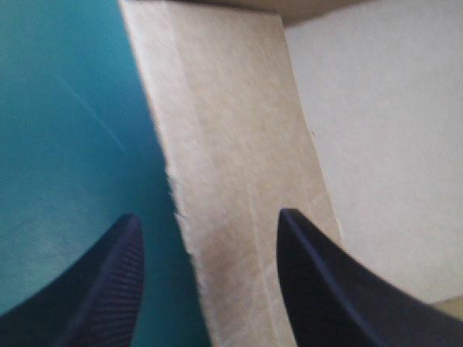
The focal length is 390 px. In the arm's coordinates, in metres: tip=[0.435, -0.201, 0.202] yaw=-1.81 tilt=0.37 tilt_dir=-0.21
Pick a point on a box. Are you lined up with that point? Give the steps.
Box: pixel (350, 142)
Spot straight below the gripper: (211, 224)
Gap right in the image ≈ 0.084 m
Gap up in the image ≈ 0.027 m
Image right, in the arm's axes = (cos(yaw), sin(yaw)) = (cos(-1.81), sin(-1.81)) = (-0.237, -0.972)
Image up, in the arm's axes = (-sin(yaw), cos(yaw)) = (0.972, -0.237)
Move = gap right × image right + gap up × image up = 0.084 × (-0.237, -0.972) + 0.027 × (0.972, -0.237) = (0.006, -0.088) m
Target = tip + move = (0.435, -0.201) + (0.006, -0.088) = (0.441, -0.289) m
Distance to move = √(0.006² + (-0.088)²) = 0.088 m
Lined up (within 0.02 m)? 0.088 ≥ 0.02, so no
